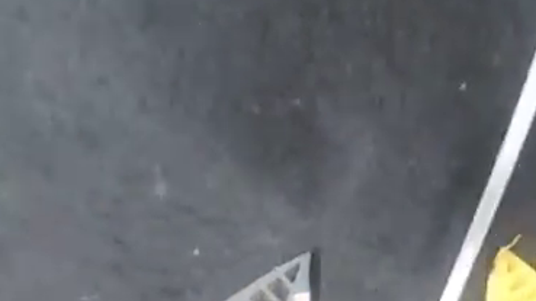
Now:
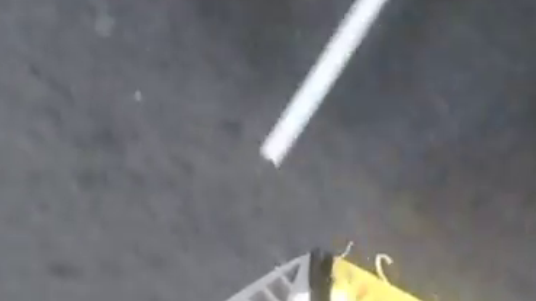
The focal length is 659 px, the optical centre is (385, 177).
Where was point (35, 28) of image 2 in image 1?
[98, 195]
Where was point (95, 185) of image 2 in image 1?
out of view
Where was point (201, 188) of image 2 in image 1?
out of view
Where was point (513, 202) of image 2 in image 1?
out of view
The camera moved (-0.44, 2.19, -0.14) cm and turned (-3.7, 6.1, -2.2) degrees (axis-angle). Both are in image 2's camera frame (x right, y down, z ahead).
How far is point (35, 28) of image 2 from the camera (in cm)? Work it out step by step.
Match in image 1: (98, 195)
Lens distortion: small
Without the rotation = (98, 195) rotated by (3.7, -6.1, 2.2) degrees = (10, 139)
Shift in y = 139 - 28 = 111 px
Pixels from centre = 139 - 177 = -38 px
Depth = (focal length * move down - pixels from centre * move ahead) / shift = (659 * 2.19 - (-38) * (-0.14)) / 111 = (1443.21 - 5.32) / 111 = 1437.89 / 111 = 13.0 cm
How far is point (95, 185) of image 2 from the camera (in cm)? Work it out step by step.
Match in image 1: out of view, so can't triangulate
Estimated depth ≈ 14.6 cm
